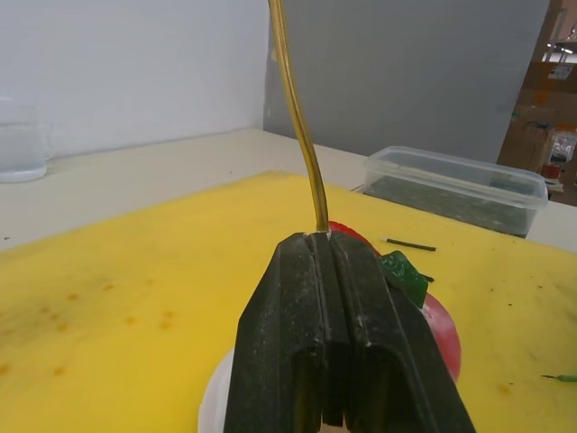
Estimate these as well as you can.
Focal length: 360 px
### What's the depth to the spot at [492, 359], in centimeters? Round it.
Looks like 21 cm.

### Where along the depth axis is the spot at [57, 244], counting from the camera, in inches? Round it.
The depth is 11 in.

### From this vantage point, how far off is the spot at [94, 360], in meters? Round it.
Somewhere near 0.19 m.

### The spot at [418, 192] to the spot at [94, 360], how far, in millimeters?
About 372 mm.

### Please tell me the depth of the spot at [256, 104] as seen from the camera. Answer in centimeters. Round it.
Its depth is about 89 cm.

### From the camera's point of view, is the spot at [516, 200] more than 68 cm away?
No

